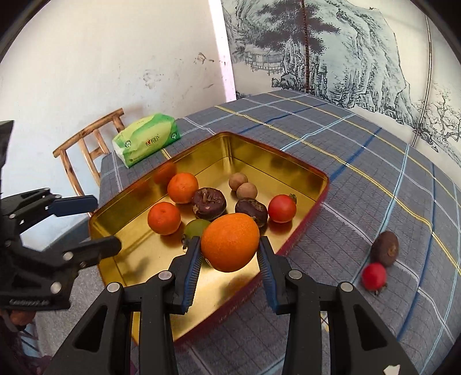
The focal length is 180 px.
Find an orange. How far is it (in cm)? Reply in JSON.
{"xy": [230, 242], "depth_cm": 10.0}
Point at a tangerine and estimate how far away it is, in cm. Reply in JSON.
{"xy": [164, 217], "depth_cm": 18.2}
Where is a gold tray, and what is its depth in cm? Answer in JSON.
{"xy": [302, 170], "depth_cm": 19.4}
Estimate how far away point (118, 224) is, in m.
0.204
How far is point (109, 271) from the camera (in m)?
0.138
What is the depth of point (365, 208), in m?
0.189
